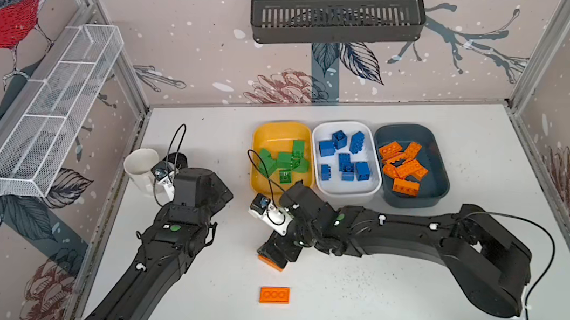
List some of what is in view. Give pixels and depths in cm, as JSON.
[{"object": "blue lego", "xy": [363, 170], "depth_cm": 105.2}, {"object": "orange lego", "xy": [268, 294], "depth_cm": 85.4}, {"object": "blue lego", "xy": [327, 147], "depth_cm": 112.8}, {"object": "white wire mesh tray", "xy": [80, 63], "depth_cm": 89.4}]
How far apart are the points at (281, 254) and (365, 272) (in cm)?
22.2
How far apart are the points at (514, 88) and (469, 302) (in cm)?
89.4
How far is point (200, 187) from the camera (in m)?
0.664
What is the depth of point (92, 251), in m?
0.986
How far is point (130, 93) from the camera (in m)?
1.201
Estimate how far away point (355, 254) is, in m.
0.660
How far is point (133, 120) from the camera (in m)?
1.263
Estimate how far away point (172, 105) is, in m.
1.269
